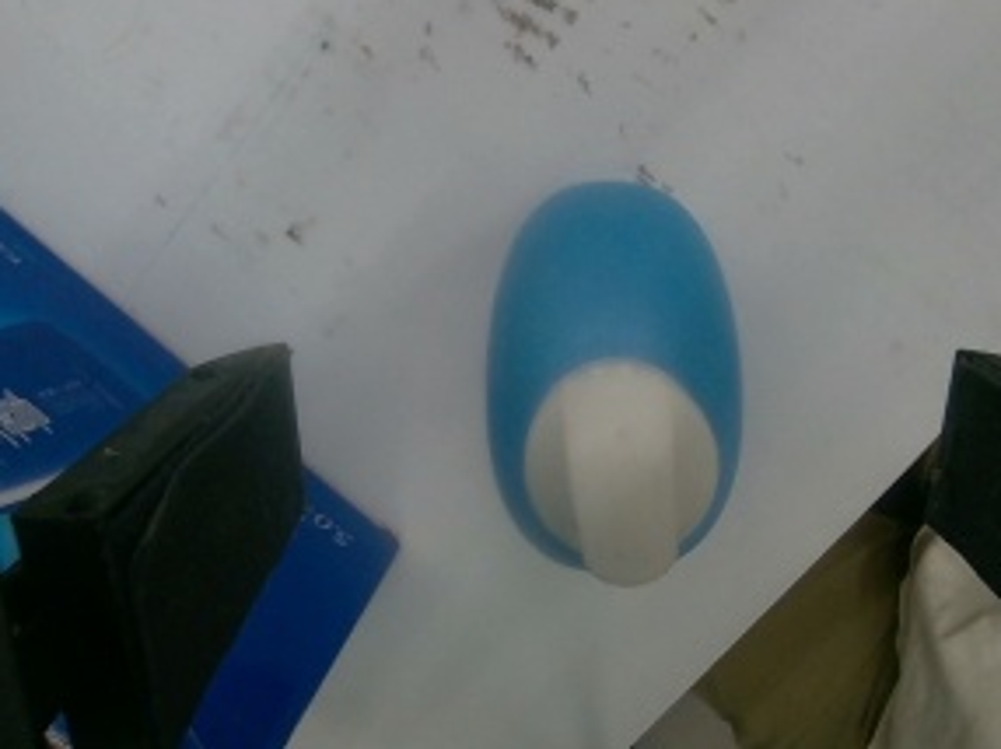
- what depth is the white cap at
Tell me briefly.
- That's 12.2 cm.
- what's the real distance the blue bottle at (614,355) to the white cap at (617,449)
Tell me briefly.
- Somewhere around 2.3 cm.
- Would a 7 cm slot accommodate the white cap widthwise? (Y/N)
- Y
